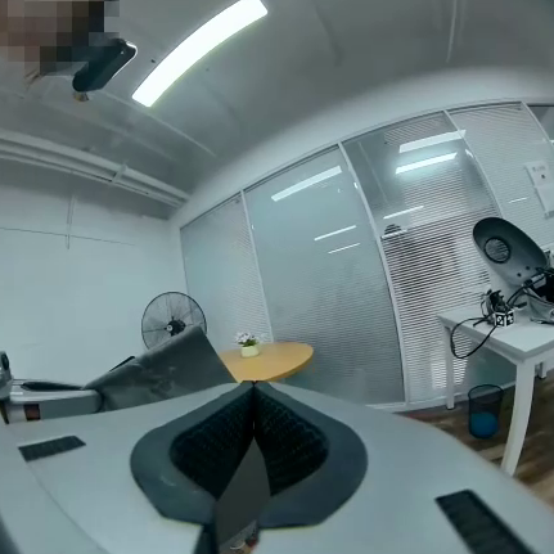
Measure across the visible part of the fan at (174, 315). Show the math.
True size ~ 68.7 cm
Edge pixels: (142, 325), (200, 308)
Size in the image = sqrt((200 - 142)**2 + (325 - 308)**2) = 60 px
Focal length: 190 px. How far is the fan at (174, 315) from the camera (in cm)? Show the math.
Depth = focal length * true size / size in the image = 190 * 68.7 / 60 = 217.6 cm
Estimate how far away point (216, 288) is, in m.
2.155
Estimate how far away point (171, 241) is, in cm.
257.4
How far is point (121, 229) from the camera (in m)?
2.013
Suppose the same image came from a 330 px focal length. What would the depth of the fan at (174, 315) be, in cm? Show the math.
Depth = focal length * true size / size in the image = 330 * 68.7 / 60 = 377.9 cm
